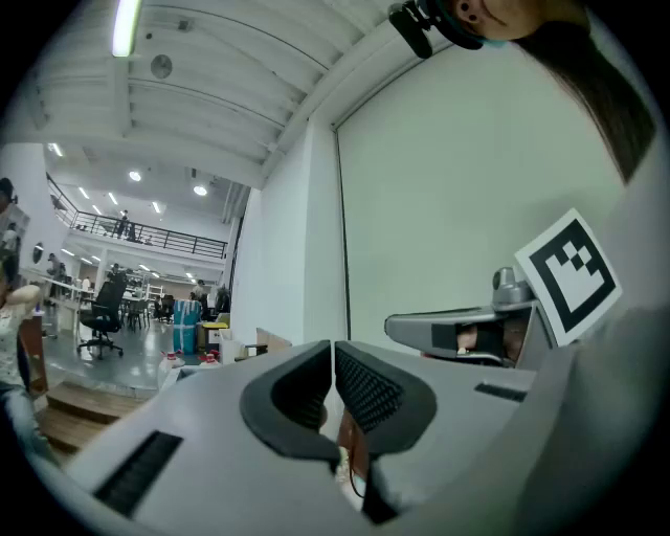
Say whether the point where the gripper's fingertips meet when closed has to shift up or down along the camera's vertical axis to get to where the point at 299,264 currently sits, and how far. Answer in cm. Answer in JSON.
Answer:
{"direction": "up", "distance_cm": 5.9}

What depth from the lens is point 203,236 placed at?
5.61m

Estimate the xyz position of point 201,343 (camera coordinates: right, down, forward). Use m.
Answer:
(-2.320, 1.378, 2.115)

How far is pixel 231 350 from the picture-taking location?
138.3cm

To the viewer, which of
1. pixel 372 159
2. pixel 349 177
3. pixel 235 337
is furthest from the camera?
pixel 235 337

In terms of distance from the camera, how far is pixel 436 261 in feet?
1.65

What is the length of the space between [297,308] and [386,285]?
38.2 cm

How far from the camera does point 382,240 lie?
2.235ft

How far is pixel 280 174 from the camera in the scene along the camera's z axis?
4.842 ft

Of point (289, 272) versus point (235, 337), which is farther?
point (235, 337)

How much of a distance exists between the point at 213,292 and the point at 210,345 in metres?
3.76

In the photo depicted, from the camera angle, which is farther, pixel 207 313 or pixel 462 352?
pixel 207 313

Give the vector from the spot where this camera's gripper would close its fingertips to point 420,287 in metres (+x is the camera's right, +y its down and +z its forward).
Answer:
(0.305, 0.026, 0.416)

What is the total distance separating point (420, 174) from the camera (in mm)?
589

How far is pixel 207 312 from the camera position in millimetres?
4470

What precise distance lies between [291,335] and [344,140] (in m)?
1.39

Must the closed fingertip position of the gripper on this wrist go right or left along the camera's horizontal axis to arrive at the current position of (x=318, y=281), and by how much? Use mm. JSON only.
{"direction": "left", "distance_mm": 75}

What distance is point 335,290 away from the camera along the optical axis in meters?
0.75

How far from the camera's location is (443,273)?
0.48 metres

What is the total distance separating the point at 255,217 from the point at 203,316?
4683 mm

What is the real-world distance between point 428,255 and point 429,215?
165 mm

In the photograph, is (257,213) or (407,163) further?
(257,213)

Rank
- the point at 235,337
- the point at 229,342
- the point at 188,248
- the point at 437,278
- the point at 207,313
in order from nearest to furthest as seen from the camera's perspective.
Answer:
the point at 437,278 → the point at 229,342 → the point at 235,337 → the point at 207,313 → the point at 188,248

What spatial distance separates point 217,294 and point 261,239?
452.6 cm

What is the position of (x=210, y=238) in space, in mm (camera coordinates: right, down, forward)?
(-5376, -1206, 5836)

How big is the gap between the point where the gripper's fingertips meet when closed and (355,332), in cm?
64.1

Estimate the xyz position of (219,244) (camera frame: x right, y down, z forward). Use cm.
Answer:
(-498.4, -92.5, 596.3)
